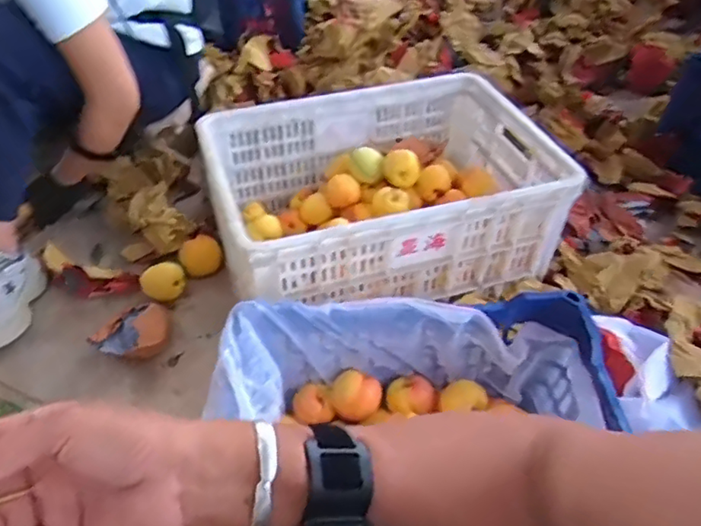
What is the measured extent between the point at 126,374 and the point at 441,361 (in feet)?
1.672

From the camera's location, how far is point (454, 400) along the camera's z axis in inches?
30.04

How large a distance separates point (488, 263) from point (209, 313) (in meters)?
0.506

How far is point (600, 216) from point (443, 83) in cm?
41.3

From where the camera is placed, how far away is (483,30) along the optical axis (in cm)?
165.6

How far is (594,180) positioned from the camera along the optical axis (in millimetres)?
1209

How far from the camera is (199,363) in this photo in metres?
0.955

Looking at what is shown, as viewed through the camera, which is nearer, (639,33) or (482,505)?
(482,505)

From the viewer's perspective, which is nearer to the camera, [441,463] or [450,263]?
[441,463]

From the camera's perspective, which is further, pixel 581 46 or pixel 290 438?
pixel 581 46

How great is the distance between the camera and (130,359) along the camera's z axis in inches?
36.26

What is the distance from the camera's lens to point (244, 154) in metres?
1.030

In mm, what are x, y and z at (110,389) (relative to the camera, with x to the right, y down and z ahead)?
(-386, 203, 932)

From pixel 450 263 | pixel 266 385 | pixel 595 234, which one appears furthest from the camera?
pixel 595 234

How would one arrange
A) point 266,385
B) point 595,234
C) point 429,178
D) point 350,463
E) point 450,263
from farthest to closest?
point 595,234 > point 429,178 > point 450,263 > point 266,385 > point 350,463

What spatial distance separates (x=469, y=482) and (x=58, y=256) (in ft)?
3.119

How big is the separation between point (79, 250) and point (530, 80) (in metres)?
1.099

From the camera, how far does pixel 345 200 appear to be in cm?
105.9

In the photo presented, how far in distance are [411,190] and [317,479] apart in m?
0.767

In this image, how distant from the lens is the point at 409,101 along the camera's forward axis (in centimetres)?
108.8

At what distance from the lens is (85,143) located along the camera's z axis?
0.966 metres

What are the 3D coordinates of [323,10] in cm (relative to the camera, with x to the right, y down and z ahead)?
(-8.4, -77.5, 175.7)

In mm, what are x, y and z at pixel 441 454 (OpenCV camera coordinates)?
(52, 108, 329)
